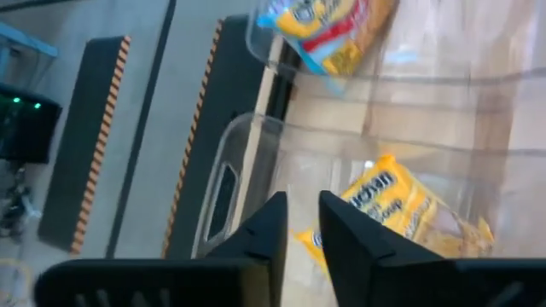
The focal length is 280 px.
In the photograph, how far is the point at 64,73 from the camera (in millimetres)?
2123

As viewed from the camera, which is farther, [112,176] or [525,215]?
[112,176]

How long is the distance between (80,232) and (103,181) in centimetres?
33.4

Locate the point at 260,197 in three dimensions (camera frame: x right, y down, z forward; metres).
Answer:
(-0.018, 0.049, 0.331)

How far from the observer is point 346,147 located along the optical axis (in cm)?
31.3

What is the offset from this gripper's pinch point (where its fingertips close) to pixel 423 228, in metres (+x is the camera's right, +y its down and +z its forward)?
(0.111, 0.040, 0.115)

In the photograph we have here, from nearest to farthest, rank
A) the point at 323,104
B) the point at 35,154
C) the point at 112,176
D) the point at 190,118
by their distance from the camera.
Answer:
the point at 323,104 → the point at 190,118 → the point at 112,176 → the point at 35,154

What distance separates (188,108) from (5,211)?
1644mm

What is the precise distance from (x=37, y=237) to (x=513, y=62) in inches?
96.67

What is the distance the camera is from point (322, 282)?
0.291 meters

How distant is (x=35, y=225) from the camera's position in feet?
6.040

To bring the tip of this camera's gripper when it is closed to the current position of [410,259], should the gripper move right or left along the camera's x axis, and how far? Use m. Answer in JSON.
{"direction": "right", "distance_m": 0.018}

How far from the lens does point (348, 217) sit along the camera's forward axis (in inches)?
3.16

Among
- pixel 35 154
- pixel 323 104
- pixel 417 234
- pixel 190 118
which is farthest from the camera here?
pixel 35 154

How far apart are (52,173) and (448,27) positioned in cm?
237.2

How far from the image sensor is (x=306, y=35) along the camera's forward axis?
0.276 m

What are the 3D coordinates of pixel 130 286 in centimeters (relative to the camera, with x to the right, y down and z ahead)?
(-1.9, 1.7, 3.6)

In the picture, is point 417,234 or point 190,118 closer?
point 417,234

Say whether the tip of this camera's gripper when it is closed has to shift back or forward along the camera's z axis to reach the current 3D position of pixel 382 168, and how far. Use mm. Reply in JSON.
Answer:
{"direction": "forward", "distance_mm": 134}

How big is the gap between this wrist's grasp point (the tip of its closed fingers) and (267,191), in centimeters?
22.8

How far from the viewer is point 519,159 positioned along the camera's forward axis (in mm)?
244

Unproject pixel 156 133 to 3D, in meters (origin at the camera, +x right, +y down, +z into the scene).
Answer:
(-0.684, -0.133, 1.585)

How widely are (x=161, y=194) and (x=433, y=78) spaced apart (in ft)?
4.759

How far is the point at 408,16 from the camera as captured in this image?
1.025ft

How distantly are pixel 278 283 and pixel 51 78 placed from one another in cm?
285.3

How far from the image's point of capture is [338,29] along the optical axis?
0.914 ft
